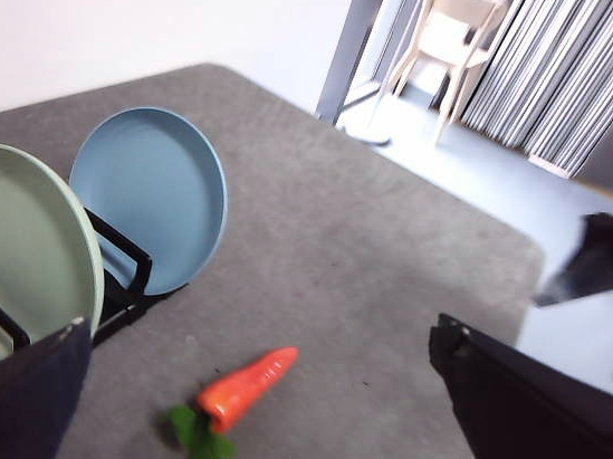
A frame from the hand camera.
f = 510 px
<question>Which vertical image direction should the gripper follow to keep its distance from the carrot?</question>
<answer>up</answer>
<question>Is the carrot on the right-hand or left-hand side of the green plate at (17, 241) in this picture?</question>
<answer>right</answer>
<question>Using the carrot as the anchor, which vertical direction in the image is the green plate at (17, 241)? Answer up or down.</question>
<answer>up</answer>
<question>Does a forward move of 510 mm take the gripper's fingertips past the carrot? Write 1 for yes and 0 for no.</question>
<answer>1</answer>
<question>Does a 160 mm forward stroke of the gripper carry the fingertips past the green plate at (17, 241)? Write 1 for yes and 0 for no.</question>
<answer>0</answer>
